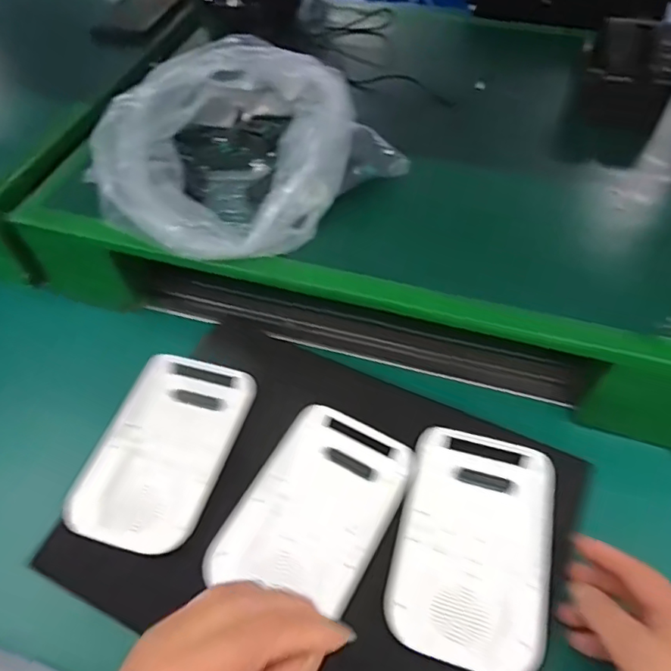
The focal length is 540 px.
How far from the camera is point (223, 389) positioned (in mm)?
461

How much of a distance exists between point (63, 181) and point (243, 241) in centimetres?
20.8

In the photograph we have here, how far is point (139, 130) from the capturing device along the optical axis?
419 mm

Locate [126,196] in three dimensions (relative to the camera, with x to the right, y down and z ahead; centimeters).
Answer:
(-16.4, -10.9, 42.3)

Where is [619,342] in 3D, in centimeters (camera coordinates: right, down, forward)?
(20.5, 0.5, 38.8)

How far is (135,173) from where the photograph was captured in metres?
0.42

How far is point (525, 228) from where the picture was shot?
55.9cm

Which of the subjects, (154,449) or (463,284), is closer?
(154,449)

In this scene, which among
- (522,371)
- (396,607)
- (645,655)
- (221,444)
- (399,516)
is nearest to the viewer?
(645,655)

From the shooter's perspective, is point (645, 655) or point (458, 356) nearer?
point (645, 655)

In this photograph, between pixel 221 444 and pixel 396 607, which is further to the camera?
pixel 221 444

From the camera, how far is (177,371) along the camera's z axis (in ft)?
1.55

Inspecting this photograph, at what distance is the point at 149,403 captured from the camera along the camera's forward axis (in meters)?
0.46

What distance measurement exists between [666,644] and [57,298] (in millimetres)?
673

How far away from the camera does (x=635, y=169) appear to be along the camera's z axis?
55.8 centimetres

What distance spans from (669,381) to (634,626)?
0.17m

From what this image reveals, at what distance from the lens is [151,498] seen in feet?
1.35

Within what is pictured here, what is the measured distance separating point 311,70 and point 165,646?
16.47 inches

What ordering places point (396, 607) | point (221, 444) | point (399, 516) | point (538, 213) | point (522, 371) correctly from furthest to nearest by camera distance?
point (538, 213) > point (522, 371) > point (221, 444) > point (399, 516) > point (396, 607)

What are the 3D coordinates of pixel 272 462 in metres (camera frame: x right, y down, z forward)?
(-0.049, 0.098, 0.414)

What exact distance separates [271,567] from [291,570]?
1.4cm

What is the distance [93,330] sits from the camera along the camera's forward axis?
688mm

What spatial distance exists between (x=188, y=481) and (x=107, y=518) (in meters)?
0.06
